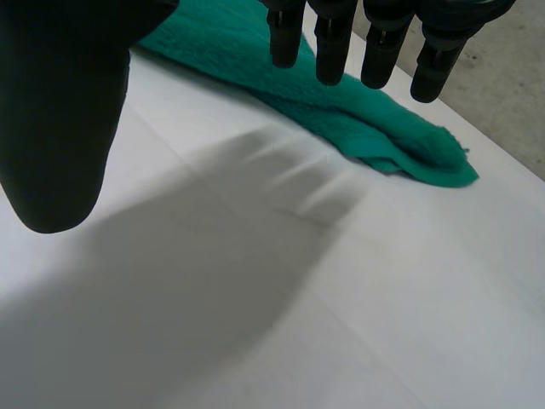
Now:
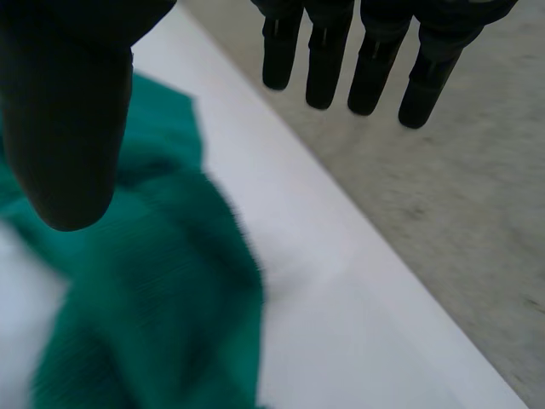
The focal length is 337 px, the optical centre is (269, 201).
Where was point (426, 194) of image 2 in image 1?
[481, 36]
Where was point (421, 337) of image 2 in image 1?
[497, 171]
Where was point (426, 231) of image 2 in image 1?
[484, 77]
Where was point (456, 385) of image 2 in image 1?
[537, 205]
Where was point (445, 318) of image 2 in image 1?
[512, 160]
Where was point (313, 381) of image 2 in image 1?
[422, 192]
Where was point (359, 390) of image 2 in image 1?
[461, 202]
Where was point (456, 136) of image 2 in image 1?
out of view
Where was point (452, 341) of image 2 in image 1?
[523, 176]
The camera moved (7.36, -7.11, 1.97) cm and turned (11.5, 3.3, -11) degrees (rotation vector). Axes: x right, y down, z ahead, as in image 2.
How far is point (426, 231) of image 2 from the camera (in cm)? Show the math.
In image 1: (484, 77)
Lens distortion: small
Without the rotation = (484, 77) rotated by (-11.5, -3.3, 11) degrees = (462, 189)
Parallax in y = 189 - 231 = -42 px
Pixels from centre = 189 - 201 = -12 px
Depth = (focal length × move down - pixels from centre × move ahead) / parallax = (337 × (-7.11) - (-12) × 1.97) / (-42) = (-2396.07 - (-23.64)) / (-42) = -2372.43 / (-42) = 56.5 cm
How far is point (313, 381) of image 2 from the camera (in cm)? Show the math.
In image 1: (422, 192)
Lens distortion: small
Without the rotation = (422, 192) rotated by (-11.5, -3.3, 11) degrees = (395, 287)
Parallax in y = 287 - 381 = -94 px
Pixels from centre = 287 - 201 = 86 px
Depth = (focal length × move down - pixels from centre × move ahead) / parallax = (337 × (-7.11) - 86 × 1.97) / (-94) = (-2396.07 - 169.42) / (-94) = -2565.49 / (-94) = 27.3 cm
